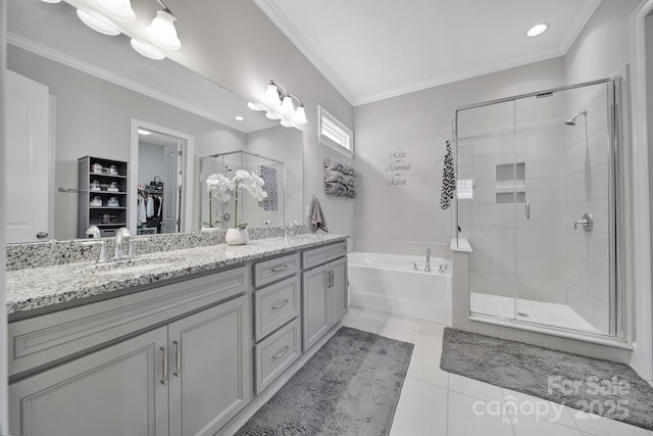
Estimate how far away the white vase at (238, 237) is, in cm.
165.4
